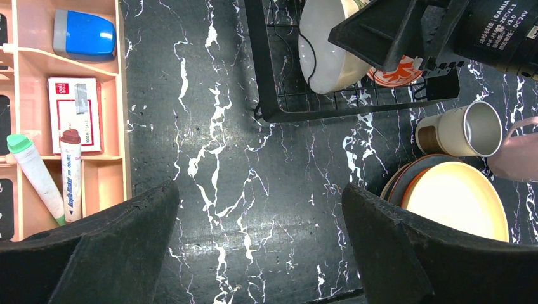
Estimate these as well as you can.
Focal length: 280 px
Is the yellow plate @ (453,196) more or less of a hazard to an arm working on the left side of the view than to one on the right?
less
Which half of the picture (left or right) would you mask so that the part of the tan organizer tray @ (28,56) disappears?
left
